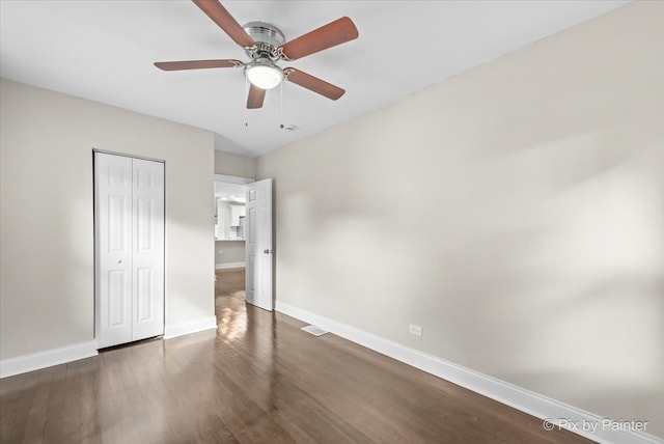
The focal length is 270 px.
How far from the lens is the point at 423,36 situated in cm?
205

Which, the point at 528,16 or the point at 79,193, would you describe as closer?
the point at 528,16

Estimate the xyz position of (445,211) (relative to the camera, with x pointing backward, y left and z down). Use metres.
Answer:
(-2.67, -1.13, -0.11)

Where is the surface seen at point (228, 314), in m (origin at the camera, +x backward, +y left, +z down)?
(-4.57, 1.76, 1.58)

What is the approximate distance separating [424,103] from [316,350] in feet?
10.1

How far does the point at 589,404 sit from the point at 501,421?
59cm

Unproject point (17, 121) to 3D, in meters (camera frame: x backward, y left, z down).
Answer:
(-2.73, 3.21, -1.02)

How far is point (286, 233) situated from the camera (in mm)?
4668

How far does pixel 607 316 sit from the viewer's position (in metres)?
1.83

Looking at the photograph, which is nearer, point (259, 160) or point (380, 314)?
point (380, 314)

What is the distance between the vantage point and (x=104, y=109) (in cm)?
321

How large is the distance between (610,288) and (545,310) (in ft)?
1.37

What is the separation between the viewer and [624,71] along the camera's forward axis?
5.85 feet

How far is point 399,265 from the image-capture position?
303 centimetres

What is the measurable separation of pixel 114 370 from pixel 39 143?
2511mm

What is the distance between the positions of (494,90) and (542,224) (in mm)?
1220

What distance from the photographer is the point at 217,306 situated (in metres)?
5.04

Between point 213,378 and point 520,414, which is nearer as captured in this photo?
point 520,414

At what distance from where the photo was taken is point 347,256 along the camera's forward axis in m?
3.65

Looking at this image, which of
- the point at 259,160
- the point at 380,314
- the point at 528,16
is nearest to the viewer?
the point at 528,16

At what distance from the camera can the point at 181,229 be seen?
3764 millimetres

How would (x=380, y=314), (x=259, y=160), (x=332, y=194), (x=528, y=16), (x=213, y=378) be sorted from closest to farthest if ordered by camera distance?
(x=528, y=16) < (x=213, y=378) < (x=380, y=314) < (x=332, y=194) < (x=259, y=160)

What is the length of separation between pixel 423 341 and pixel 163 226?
3552 mm
